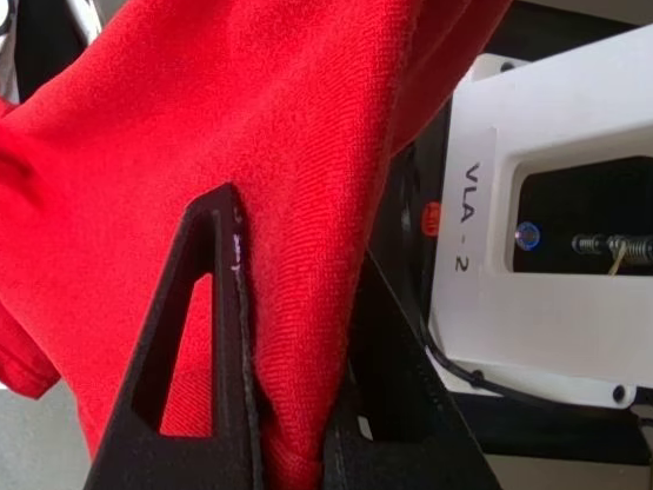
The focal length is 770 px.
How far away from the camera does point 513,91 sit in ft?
1.402

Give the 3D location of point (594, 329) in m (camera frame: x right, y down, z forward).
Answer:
(0.110, 0.036, 0.345)

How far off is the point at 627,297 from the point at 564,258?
0.173m

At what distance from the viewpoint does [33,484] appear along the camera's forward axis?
87.8 cm

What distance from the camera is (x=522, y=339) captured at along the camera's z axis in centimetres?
39.0

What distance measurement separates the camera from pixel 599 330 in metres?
0.342

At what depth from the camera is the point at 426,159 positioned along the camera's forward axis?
1.655 feet

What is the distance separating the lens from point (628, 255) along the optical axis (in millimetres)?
479

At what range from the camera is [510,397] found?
0.478 meters

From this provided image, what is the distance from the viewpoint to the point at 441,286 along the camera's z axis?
0.467 m

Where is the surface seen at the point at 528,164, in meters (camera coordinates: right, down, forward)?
(0.103, -0.042, 0.425)

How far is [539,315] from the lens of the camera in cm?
38.2

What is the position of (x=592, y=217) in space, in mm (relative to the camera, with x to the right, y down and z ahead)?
(158, -17, 500)
